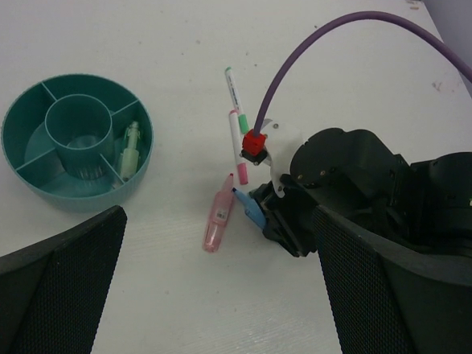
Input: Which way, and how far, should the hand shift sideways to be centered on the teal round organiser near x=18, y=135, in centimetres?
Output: 23.0cm to the left, roughly.
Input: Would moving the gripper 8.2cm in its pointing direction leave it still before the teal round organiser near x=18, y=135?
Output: Yes
